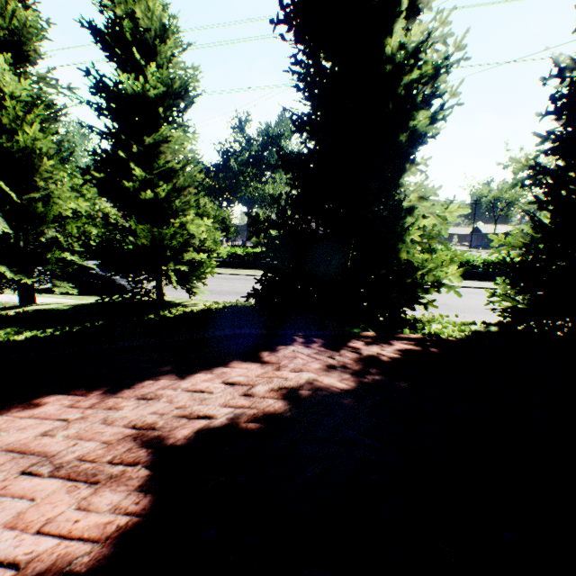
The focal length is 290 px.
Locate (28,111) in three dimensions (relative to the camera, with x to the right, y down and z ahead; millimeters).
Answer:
(-8614, -5867, 9555)

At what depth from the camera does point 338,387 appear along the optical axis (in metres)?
3.18

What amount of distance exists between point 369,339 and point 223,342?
244 centimetres

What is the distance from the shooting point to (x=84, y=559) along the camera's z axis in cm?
145

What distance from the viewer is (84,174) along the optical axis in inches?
303

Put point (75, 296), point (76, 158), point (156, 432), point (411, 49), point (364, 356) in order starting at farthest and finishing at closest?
point (76, 158) → point (75, 296) → point (411, 49) → point (364, 356) → point (156, 432)

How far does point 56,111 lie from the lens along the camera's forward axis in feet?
31.1

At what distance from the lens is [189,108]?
828 centimetres

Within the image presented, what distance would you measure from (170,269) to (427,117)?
268 inches

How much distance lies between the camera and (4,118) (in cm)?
816

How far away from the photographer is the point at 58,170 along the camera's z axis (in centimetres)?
1008

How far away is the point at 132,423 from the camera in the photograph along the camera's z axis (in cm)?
248

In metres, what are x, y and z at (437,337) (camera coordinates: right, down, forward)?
(2.63, 0.86, 5.05)

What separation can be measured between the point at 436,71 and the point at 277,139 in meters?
79.8

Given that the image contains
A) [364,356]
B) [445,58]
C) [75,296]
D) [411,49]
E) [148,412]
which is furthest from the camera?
[75,296]

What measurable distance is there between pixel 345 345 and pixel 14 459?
12.6 feet

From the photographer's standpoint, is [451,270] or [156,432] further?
[451,270]

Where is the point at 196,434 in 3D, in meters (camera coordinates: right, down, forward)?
(-0.75, 1.20, 2.36)

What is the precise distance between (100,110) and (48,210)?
11.3 ft

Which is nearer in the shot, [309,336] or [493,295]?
[309,336]

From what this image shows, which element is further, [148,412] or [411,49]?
[411,49]

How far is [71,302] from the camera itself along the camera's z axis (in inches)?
380

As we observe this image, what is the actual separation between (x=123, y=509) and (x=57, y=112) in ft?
41.6
